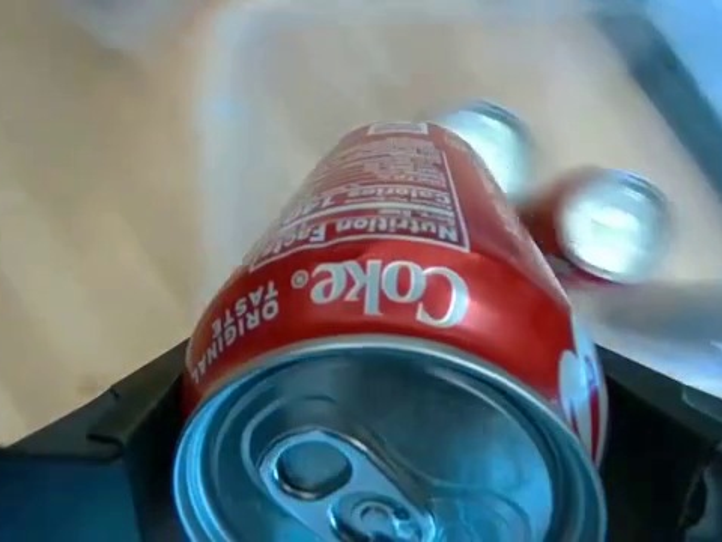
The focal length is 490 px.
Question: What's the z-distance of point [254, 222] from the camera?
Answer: 14.3 in.

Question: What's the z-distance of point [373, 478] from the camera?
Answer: 2.7 in.

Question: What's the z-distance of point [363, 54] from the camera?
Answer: 14.7 in.

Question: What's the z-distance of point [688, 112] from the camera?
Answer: 14.8 in.

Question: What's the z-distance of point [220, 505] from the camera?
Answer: 2.9 in.

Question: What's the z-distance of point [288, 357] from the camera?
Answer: 2.5 in.

